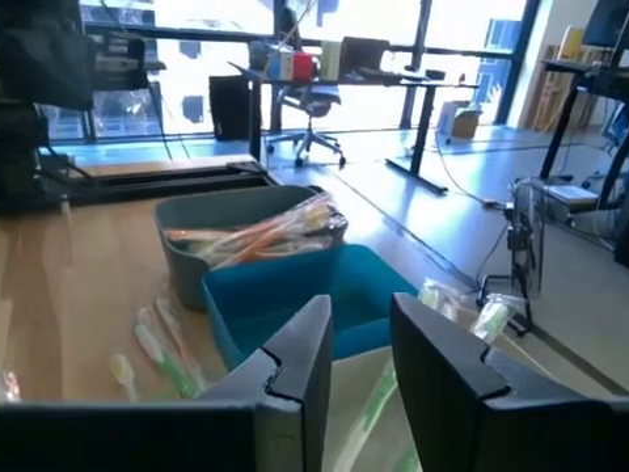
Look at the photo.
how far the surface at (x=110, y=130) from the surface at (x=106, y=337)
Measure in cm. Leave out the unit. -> 354.1
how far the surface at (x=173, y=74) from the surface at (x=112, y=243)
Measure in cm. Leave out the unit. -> 325.9
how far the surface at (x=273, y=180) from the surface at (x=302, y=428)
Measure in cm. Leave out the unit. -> 71.6
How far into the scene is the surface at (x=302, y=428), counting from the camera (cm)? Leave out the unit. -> 5.8
